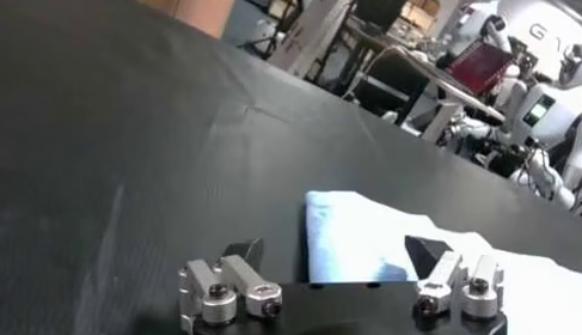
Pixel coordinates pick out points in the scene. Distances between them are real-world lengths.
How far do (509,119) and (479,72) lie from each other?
0.394 m

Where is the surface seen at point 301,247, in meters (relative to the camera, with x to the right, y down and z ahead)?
(0.008, 0.051, 0.258)

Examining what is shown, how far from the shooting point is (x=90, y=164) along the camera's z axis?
230mm

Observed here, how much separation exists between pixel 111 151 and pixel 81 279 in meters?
0.096

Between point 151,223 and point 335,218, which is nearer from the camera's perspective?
point 151,223

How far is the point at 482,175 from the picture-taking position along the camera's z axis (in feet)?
2.015

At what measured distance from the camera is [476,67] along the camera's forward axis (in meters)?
1.797

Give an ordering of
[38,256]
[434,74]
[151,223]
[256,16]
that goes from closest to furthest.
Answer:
[38,256]
[151,223]
[434,74]
[256,16]

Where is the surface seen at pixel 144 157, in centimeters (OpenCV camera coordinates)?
(-9.4, -0.7, 25.9)

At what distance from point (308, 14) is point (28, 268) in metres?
2.782

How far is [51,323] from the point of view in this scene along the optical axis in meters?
0.155

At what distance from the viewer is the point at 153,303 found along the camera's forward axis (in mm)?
180

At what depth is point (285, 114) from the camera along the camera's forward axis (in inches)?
16.92

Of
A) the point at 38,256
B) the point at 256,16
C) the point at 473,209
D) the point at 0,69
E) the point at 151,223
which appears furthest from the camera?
the point at 256,16

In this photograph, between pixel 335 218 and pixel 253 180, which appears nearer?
pixel 335 218

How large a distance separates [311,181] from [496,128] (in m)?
2.096

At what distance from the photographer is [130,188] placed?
23.0 cm

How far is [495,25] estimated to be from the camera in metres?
2.564

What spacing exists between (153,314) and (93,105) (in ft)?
0.543

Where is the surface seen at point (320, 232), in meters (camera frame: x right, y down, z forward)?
(0.020, 0.041, 0.251)

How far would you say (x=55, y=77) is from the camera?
285mm

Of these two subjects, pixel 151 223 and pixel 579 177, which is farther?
pixel 579 177

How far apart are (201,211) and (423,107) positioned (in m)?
3.167
